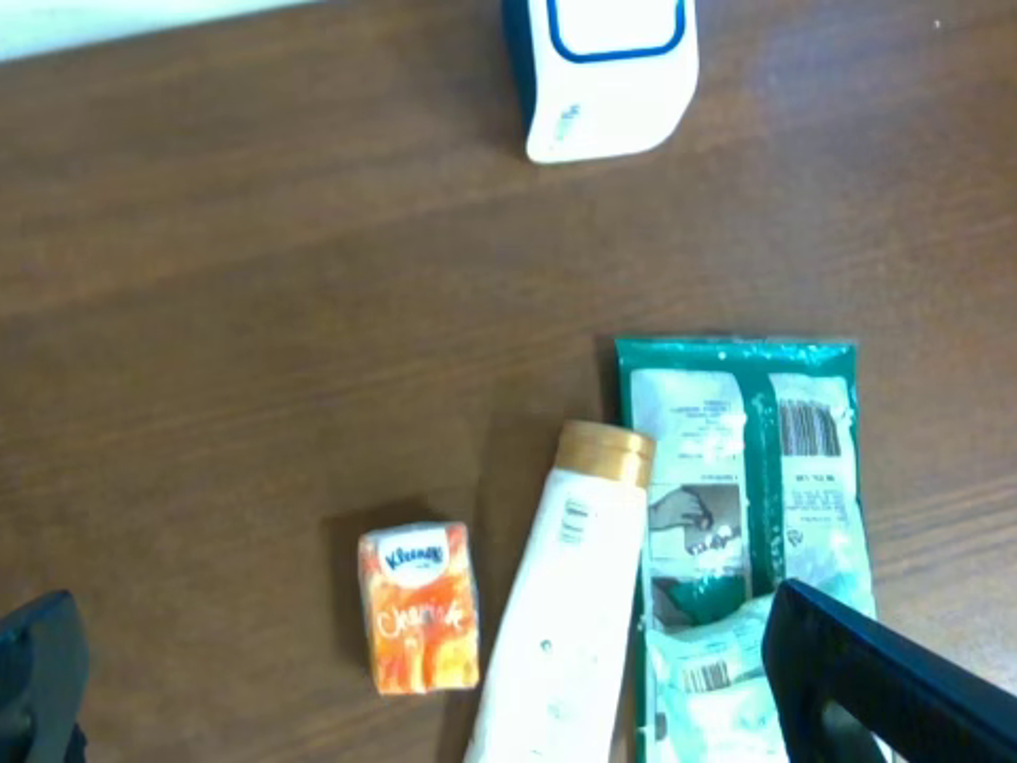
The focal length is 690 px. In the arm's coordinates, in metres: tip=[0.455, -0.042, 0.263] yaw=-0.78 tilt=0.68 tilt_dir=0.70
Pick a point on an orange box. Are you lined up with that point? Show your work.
Orange box: at (420, 607)
Where the gripper would land if lowered vertically: (388, 561)
Error right in the image ≈ 0.015 m
Error up in the image ≈ -0.021 m
Image right, in the arm's axes = (cos(yaw), sin(yaw)) = (cos(-0.78), sin(-0.78)) = (0.711, -0.703)
Image up, in the arm's axes = (-sin(yaw), cos(yaw)) = (0.703, 0.711)
Move = error right · image right + error up · image up = 0.015 · (0.711, -0.703) + (-0.021) · (0.703, 0.711) = (-0.004, -0.025) m
New position = tip + move = (0.455, -0.042) + (-0.004, -0.025) = (0.451, -0.067) m
Distance to move = √((-0.004)² + (-0.025)²) = 0.025 m
Lined up (within 0.02 m)? 0.025 ≥ 0.02, so no
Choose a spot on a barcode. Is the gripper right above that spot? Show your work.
Barcode: at (806, 420)
Where the gripper would land if lowered vertically: (388, 561)
Error right in the image ≈ 0.227 m
Error up in the image ≈ 0.076 m
Image right, in the arm's axes = (cos(yaw), sin(yaw)) = (cos(-0.78), sin(-0.78)) = (0.711, -0.703)
Image up, in the arm's axes = (-sin(yaw), cos(yaw)) = (0.703, 0.711)
Move = error right · image right + error up · image up = 0.227 · (0.711, -0.703) + 0.076 · (0.703, 0.711) = (0.215, -0.106) m
New position = tip + move = (0.455, -0.042) + (0.215, -0.106) = (0.670, -0.148) m
Distance to move = √(0.215² + (-0.106)²) = 0.240 m
Lined up (within 0.02 m)? 0.240 ≥ 0.02, so no
